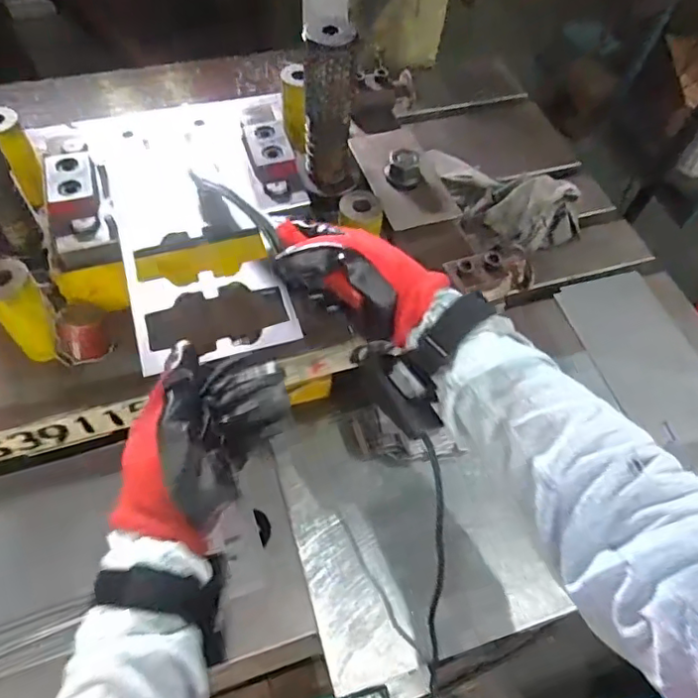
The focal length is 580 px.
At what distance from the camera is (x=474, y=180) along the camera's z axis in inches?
31.14

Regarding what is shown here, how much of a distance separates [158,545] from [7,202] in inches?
13.63

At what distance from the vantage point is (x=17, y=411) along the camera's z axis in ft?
1.715

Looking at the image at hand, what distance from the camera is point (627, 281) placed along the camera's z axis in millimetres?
779

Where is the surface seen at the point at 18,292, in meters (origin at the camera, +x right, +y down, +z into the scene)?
(-0.261, -0.044, 0.457)

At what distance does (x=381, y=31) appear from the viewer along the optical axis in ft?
3.285

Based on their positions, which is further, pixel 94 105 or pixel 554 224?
pixel 94 105

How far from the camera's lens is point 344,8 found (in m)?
0.921

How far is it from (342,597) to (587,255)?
23.31 inches

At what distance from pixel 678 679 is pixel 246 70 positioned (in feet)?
4.592

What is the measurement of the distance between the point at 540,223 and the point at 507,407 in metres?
0.484

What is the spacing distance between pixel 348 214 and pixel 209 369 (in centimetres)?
19.0

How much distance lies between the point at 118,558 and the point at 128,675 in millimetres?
63

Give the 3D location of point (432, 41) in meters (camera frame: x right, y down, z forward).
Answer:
(0.144, -0.530, 0.996)

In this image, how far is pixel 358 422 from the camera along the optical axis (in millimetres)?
637

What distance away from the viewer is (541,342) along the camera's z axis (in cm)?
75.9

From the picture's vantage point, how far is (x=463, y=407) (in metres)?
0.403

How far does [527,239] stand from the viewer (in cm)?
78.6

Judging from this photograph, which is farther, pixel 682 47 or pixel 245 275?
pixel 682 47

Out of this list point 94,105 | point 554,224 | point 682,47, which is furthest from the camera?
point 682,47

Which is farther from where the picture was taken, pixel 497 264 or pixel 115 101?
pixel 115 101

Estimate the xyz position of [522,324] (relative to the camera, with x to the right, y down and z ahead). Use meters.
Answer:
(0.231, -0.033, 0.776)

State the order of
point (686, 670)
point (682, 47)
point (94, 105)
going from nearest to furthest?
point (686, 670) → point (94, 105) → point (682, 47)
